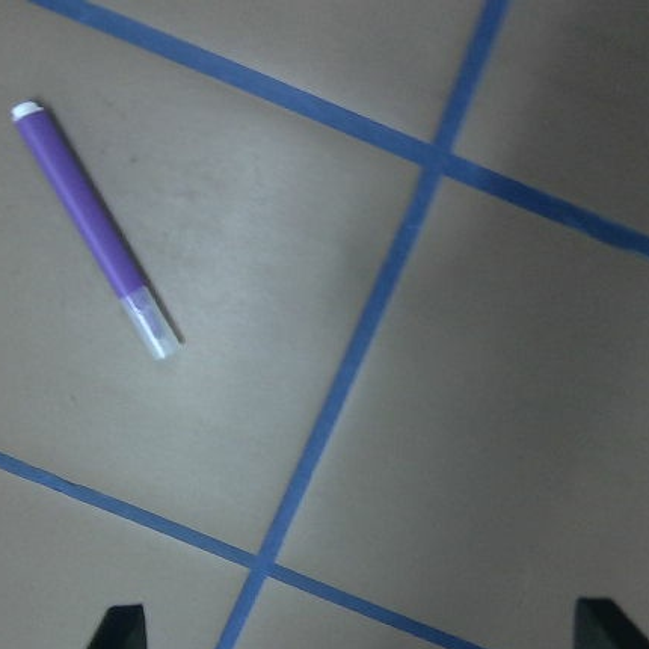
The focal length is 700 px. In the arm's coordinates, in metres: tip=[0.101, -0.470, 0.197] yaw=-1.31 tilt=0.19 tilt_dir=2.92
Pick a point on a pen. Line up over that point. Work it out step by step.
Pen: pixel (33, 121)
Going straight down, the gripper lands at: (363, 364)
Gap right in the picture ≈ -0.151 m
Gap up in the picture ≈ 0.121 m
Picture right, in the arm's axes = (cos(yaw), sin(yaw)) = (cos(-1.31), sin(-1.31)) = (0.258, -0.966)
Picture up, in the arm's axes = (-sin(yaw), cos(yaw)) = (0.966, 0.258)
Move = gap right · picture right + gap up · picture up = -0.151 · (0.258, -0.966) + 0.121 · (0.966, 0.258) = (0.078, 0.177) m
Goal = tip + move = (0.101, -0.470) + (0.078, 0.177) = (0.179, -0.293) m
Length of the move = √(0.078² + 0.177²) = 0.193 m
Lined up to begin with (within 0.02 m)? 0.193 ≥ 0.02, so no
